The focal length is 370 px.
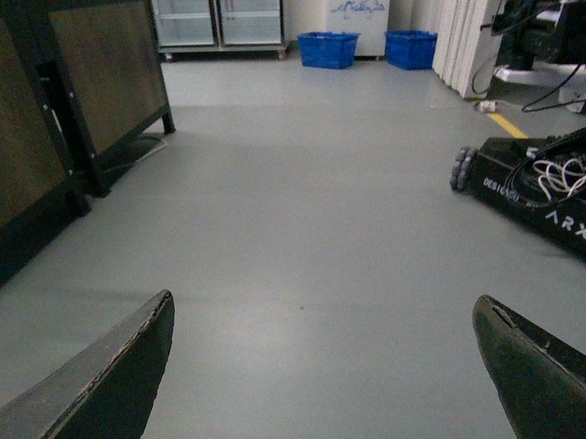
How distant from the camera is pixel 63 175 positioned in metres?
1.081

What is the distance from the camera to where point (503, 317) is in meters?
0.086

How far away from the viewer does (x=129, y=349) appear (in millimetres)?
75

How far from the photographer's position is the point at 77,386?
0.064m

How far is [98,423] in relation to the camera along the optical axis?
0.067 metres

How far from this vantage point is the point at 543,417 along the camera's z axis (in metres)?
0.075

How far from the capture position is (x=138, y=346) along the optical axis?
0.078 meters

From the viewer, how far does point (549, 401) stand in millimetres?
73
